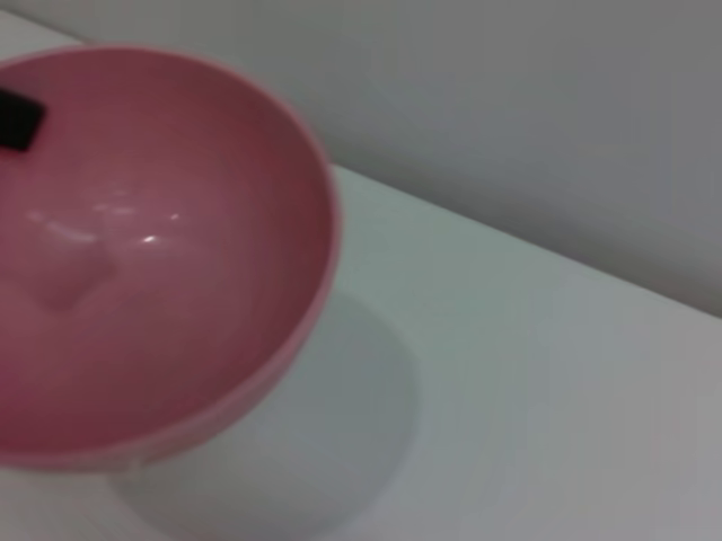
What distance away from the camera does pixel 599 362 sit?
14.96 inches

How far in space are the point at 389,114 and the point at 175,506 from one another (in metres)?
0.282

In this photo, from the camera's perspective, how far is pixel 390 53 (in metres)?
0.430

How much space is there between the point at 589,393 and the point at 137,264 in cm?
24.1

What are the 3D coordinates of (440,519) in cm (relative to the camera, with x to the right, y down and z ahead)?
(3.2, 11.1, 30.8)

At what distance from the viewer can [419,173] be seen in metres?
0.483

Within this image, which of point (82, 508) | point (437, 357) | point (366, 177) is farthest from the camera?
point (366, 177)

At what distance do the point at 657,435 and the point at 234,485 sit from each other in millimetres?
211

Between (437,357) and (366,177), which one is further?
(366,177)

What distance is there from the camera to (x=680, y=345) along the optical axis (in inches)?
15.56

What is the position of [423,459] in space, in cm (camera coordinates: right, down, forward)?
(2.6, 9.0, 32.8)

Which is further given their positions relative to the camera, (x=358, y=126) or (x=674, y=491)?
(x=358, y=126)

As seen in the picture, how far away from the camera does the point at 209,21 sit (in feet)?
1.605

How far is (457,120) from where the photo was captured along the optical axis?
0.438 metres

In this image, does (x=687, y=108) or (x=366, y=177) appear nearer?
(x=687, y=108)

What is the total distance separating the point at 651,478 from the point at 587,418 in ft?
0.131

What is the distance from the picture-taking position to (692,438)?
1.150 ft

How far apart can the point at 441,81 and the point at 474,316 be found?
0.147m

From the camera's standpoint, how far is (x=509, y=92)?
1.332ft

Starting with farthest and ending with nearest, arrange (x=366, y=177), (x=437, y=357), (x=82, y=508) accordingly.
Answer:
(x=366, y=177) → (x=437, y=357) → (x=82, y=508)

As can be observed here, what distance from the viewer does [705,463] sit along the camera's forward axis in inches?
13.42

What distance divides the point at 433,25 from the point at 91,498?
1.011 ft

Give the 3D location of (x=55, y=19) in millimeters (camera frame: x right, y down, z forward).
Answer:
(-261, -211, 576)
